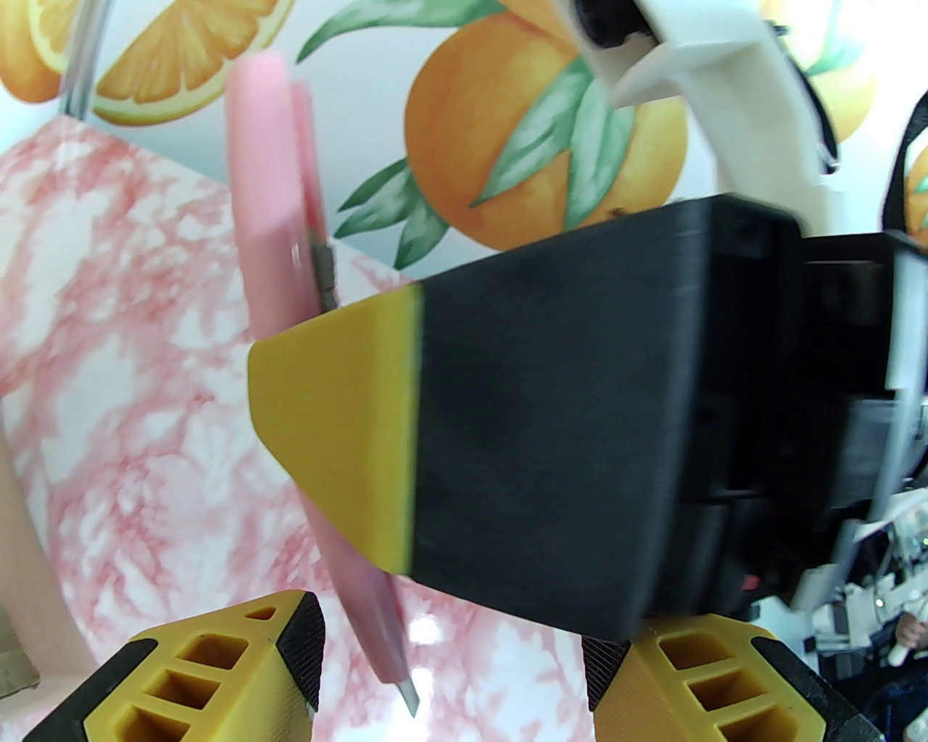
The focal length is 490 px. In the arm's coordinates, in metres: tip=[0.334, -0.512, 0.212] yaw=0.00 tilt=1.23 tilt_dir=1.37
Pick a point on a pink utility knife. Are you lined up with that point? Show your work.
Pink utility knife: at (285, 253)
Spot straight below the gripper: (425, 599)
Error right in the image ≈ -0.046 m
Error up in the image ≈ 0.040 m
Image right, in the arm's axes = (cos(yaw), sin(yaw)) = (cos(0.00), sin(0.00)) = (1.000, 0.000)
Image up, in the arm's axes = (-sin(yaw), cos(yaw)) = (0.000, 1.000)
Move = error right × image right + error up × image up = -0.046 × (1.000, 0.000) + 0.040 × (0.000, 1.000) = (-0.046, 0.040) m
Goal = tip + move = (0.334, -0.512) + (-0.046, 0.040) = (0.288, -0.472) m
Length of the move = √((-0.046)² + 0.040²) = 0.061 m
Lined up (within 0.02 m)? 0.061 ≥ 0.02, so no
